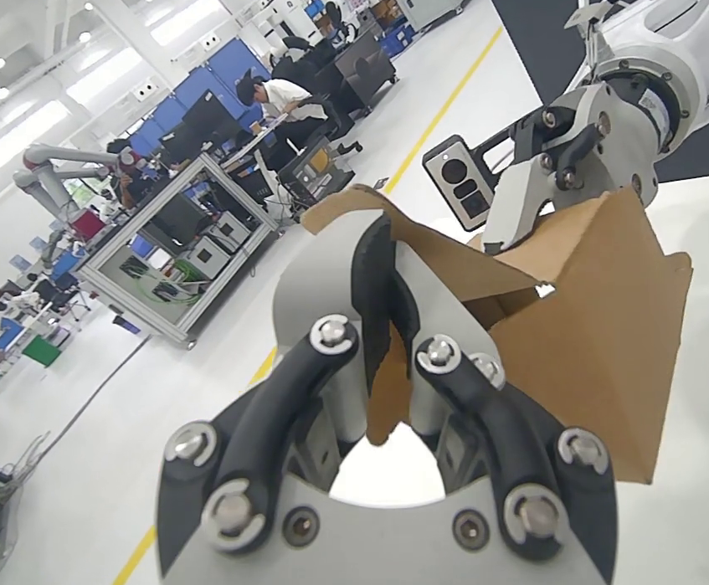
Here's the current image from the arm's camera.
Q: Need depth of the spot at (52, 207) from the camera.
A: 116.6in
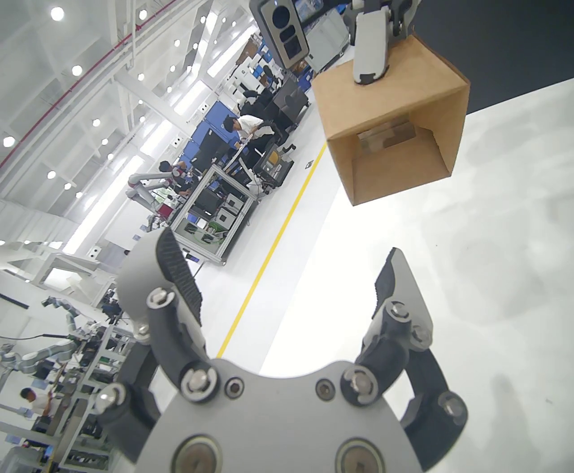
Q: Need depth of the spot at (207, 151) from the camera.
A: 117.0in
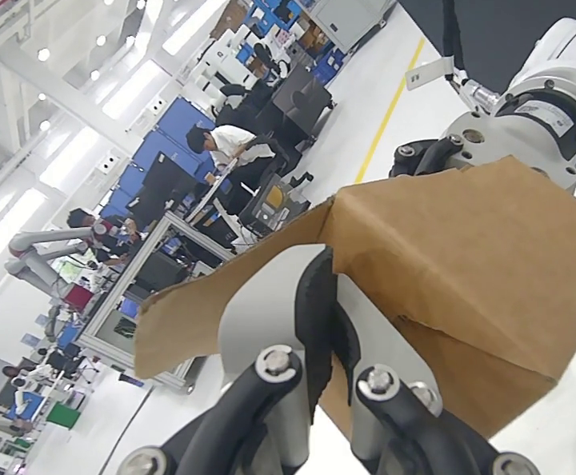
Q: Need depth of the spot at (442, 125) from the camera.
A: 87.2in
